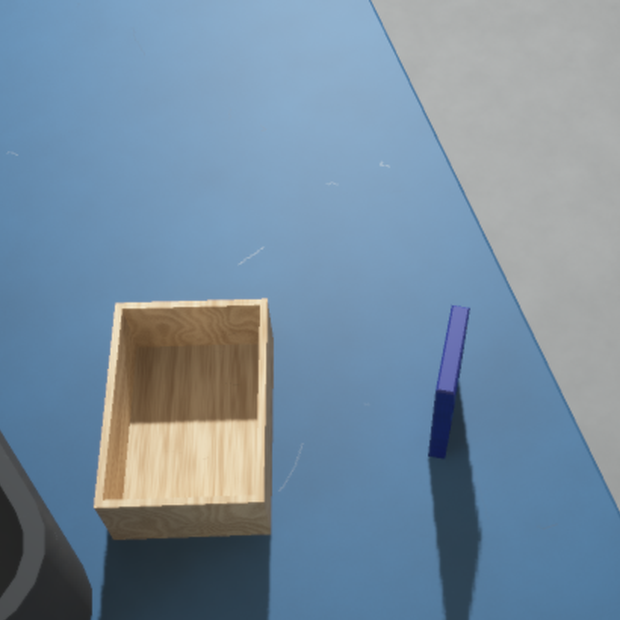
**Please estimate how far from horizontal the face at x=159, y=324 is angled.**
90 degrees

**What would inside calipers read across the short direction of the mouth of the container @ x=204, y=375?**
5.5 centimetres

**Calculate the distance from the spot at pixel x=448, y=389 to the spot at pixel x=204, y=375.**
11.6 centimetres

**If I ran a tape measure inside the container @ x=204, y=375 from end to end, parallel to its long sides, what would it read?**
8.2 centimetres

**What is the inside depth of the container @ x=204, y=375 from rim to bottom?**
3.0 centimetres

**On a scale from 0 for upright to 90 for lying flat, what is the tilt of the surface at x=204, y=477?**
90 degrees

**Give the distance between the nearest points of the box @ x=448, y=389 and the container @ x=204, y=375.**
6.3 centimetres

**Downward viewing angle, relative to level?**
57 degrees

